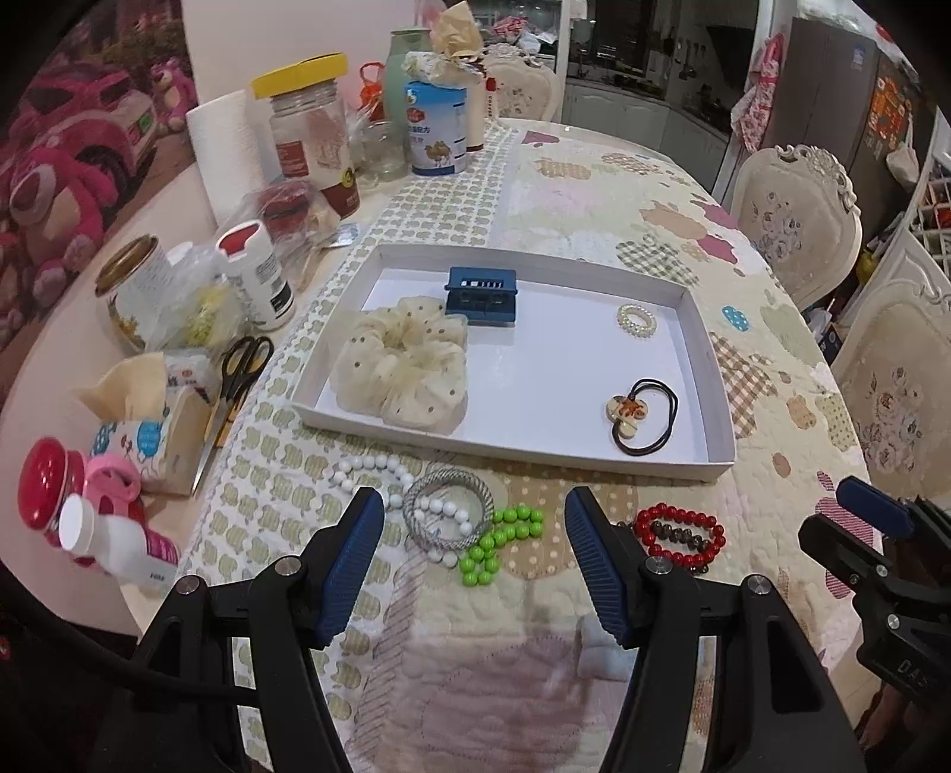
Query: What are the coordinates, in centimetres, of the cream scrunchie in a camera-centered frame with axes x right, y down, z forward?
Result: (-5.3, -2.7, 27.1)
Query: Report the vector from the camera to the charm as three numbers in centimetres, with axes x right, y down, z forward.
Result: (13.9, 1.7, 27.5)
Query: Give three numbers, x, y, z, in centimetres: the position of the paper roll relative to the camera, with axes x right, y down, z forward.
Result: (-29.9, -29.7, 29.3)
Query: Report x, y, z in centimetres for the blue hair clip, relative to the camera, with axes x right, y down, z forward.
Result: (0.5, -9.3, 32.1)
